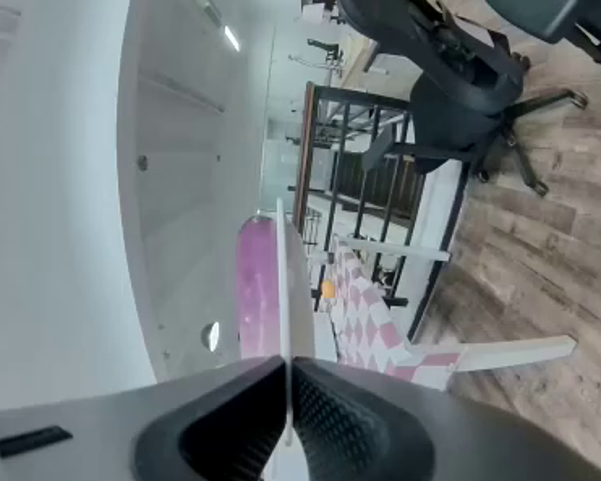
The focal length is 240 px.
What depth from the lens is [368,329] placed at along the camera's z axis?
642 millimetres

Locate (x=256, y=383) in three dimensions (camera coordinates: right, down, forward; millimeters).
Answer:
(-16, 54, 83)

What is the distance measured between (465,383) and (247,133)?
5802 mm

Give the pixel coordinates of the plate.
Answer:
(287, 316)

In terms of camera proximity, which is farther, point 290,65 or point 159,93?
point 290,65

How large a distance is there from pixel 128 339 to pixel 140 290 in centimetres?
52.4

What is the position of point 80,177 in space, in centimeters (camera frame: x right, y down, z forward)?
(-150.5, -43.3, 130.2)

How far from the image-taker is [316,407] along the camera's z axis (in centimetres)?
8.5

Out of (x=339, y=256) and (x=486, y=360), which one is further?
(x=339, y=256)

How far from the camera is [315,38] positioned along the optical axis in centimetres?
467.9

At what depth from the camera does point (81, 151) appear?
1.24 meters

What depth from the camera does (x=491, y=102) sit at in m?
0.56

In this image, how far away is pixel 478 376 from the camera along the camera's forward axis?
973 mm

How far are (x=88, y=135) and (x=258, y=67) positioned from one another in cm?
483.9

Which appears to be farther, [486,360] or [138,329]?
[138,329]

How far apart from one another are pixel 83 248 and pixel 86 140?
2.642 ft

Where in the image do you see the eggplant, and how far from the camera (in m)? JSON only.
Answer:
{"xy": [256, 292], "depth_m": 0.155}

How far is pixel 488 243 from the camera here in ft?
3.52

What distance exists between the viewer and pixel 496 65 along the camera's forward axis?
0.51 metres
